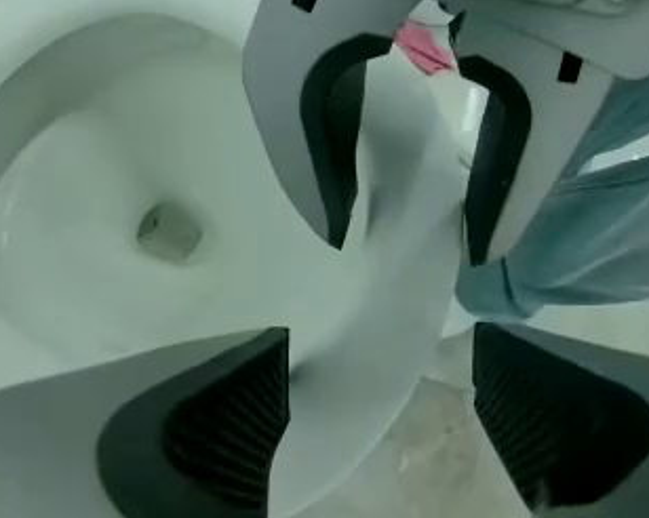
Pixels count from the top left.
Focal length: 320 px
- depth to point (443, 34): 66.5 cm
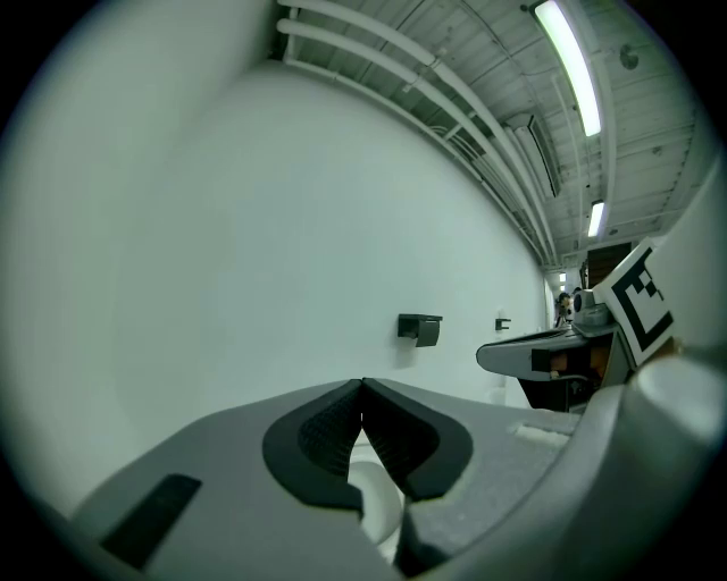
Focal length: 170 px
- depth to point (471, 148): 119.3 cm
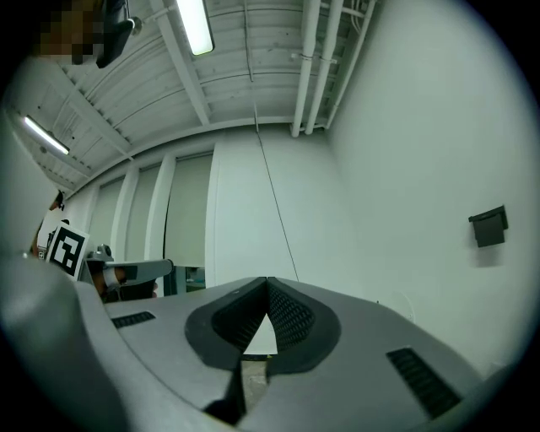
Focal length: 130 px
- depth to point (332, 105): 124.7 cm
